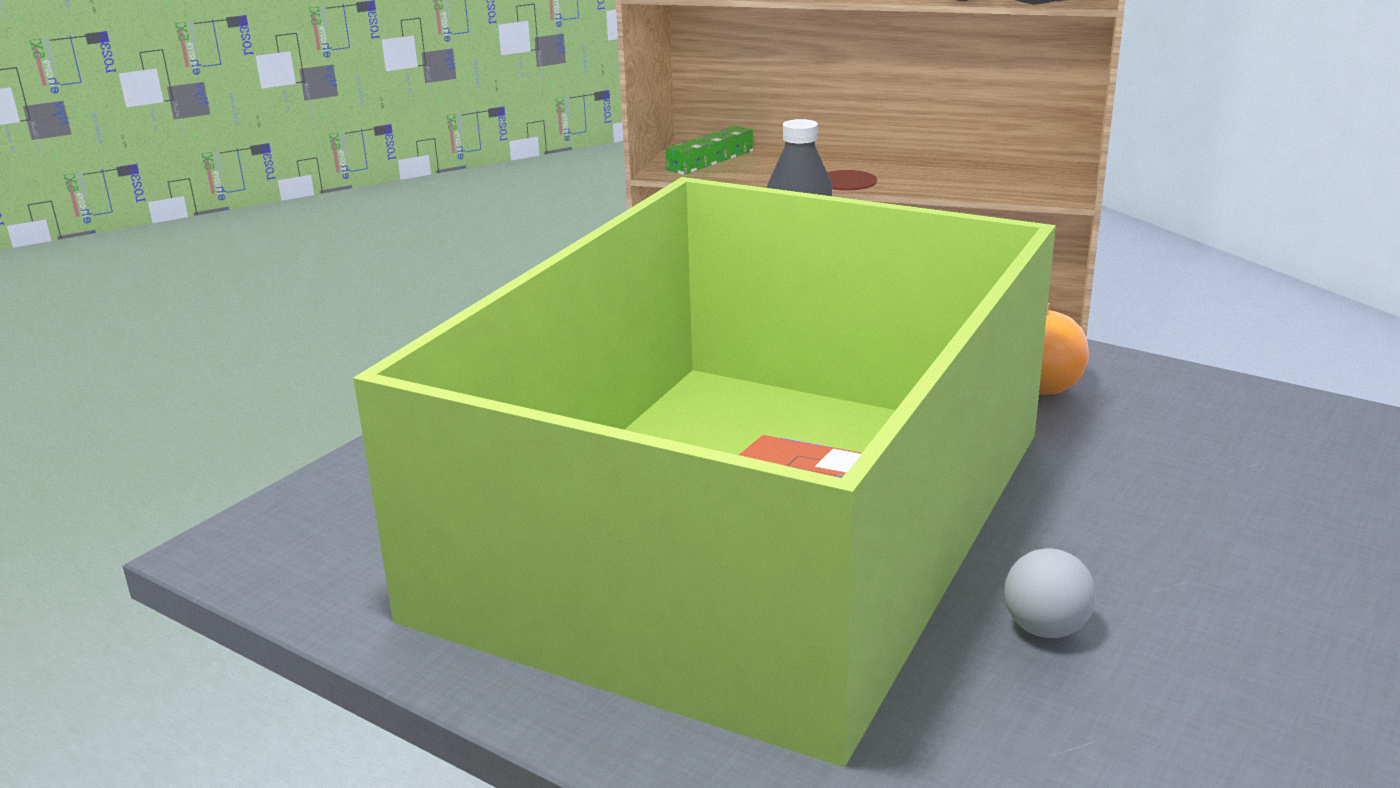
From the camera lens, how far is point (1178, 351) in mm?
3073

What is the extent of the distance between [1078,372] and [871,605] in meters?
0.436

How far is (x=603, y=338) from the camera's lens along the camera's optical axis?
0.973 m

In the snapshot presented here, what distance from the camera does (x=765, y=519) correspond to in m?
0.648

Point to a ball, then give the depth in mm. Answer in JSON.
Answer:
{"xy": [1050, 593], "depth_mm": 757}

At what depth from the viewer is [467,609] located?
0.780m

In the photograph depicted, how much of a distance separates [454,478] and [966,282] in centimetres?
43.0

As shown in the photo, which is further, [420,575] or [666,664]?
[420,575]

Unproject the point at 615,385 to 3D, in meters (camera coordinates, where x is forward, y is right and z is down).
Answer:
(1.003, -0.065, -0.006)

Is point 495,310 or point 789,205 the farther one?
point 789,205

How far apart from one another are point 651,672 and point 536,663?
81 millimetres

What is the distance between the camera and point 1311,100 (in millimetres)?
3285

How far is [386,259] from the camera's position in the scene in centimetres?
375.9

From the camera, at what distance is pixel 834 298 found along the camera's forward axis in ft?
3.377

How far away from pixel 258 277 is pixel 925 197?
219.0 centimetres

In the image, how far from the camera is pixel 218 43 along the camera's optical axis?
3991mm

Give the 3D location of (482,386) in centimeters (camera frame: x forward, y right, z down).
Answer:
(84.2, -14.0, -0.5)

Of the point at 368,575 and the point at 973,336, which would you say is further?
the point at 368,575
